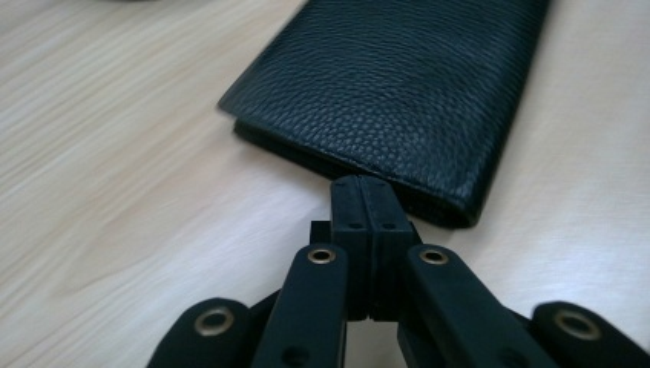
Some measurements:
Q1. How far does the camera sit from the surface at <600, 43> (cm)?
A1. 14.4

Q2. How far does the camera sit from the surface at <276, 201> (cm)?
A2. 11.9

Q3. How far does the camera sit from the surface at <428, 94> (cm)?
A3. 12.2

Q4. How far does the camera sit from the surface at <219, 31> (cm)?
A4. 16.6

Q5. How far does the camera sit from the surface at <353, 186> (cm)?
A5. 9.2

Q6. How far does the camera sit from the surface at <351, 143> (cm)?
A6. 11.5

